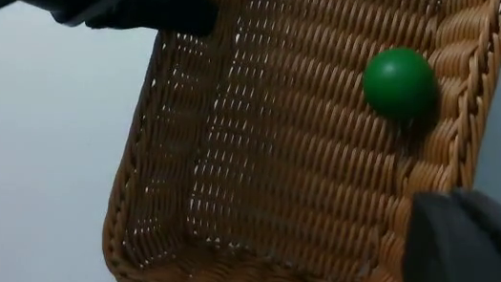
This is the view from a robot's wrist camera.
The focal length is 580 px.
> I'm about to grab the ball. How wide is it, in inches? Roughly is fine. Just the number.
2
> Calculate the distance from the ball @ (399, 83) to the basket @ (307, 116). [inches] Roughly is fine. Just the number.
3
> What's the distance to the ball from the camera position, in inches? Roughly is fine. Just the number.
15
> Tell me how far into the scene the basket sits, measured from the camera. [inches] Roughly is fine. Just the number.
17
